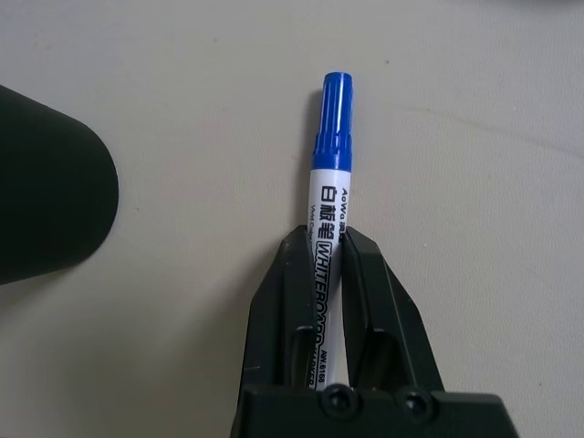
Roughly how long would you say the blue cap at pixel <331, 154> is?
I make the blue cap at pixel <331, 154> about 0.030m.
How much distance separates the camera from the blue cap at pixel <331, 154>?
Looks like 0.111m.
